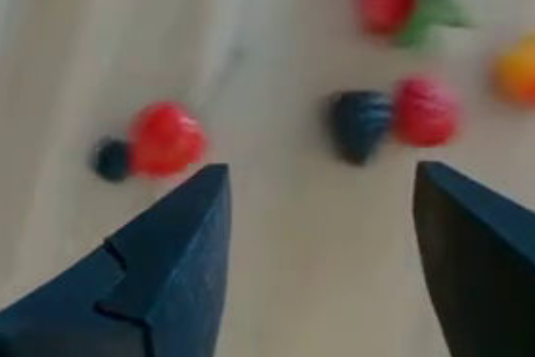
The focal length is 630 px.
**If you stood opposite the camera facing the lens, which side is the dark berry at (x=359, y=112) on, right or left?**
left

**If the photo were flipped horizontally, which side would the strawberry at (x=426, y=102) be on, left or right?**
left

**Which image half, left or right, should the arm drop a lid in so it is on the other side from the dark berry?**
left

